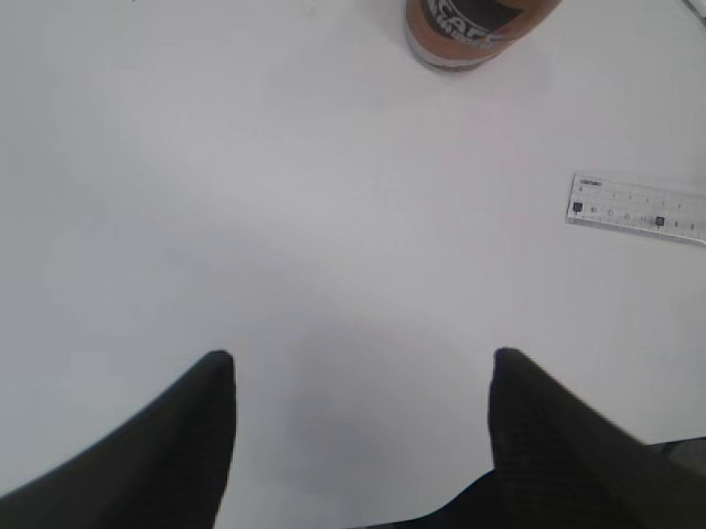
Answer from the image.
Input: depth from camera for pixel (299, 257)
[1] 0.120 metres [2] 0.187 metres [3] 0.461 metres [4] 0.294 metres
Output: 4
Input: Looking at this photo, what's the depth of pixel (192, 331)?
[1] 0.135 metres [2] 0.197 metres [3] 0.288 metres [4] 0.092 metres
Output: 3
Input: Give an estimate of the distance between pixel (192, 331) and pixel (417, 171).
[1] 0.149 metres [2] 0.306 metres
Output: 1
